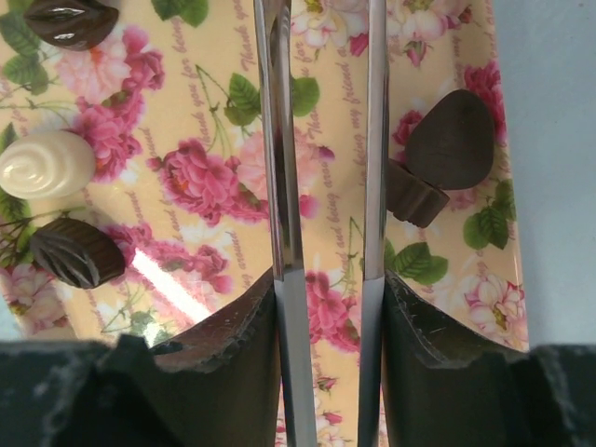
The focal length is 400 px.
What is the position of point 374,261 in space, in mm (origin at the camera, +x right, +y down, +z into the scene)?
(24, 12, 124)

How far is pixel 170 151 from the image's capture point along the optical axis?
16.6 centimetres

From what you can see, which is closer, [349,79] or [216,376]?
[216,376]

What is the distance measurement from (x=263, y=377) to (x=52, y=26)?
0.146m

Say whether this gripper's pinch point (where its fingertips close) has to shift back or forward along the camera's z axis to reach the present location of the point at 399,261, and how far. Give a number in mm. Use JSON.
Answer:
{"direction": "forward", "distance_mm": 19}

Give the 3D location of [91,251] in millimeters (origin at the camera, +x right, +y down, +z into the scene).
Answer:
(-84, 12, 172)

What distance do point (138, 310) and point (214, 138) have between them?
0.292 ft

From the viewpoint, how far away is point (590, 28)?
0.136 m

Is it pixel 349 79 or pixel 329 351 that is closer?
pixel 349 79

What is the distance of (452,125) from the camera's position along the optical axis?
136mm

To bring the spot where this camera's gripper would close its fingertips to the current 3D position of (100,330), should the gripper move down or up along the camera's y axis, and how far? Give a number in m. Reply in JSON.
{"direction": "down", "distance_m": 0.033}

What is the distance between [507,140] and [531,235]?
0.048 metres

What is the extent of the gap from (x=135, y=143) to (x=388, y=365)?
130 millimetres

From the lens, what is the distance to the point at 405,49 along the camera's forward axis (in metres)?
0.143

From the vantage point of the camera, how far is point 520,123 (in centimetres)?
14.8

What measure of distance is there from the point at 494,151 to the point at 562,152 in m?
0.034

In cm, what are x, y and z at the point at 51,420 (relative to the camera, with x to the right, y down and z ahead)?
(-1.9, 1.6, 3.3)

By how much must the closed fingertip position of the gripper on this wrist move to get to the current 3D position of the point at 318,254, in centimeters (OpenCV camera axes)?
(-0.3, -0.5, 2.2)

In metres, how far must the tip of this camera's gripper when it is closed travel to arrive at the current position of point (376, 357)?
0.042

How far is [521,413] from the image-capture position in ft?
0.121

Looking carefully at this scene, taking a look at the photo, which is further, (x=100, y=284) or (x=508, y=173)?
(x=100, y=284)

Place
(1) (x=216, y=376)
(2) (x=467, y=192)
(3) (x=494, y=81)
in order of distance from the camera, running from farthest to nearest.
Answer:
(2) (x=467, y=192)
(3) (x=494, y=81)
(1) (x=216, y=376)

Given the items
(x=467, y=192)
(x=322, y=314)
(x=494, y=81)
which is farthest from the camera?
(x=322, y=314)

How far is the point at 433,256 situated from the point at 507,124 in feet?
0.197

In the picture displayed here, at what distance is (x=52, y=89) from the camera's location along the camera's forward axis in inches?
6.53

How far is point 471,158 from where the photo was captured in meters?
0.138

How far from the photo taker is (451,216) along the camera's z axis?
161mm
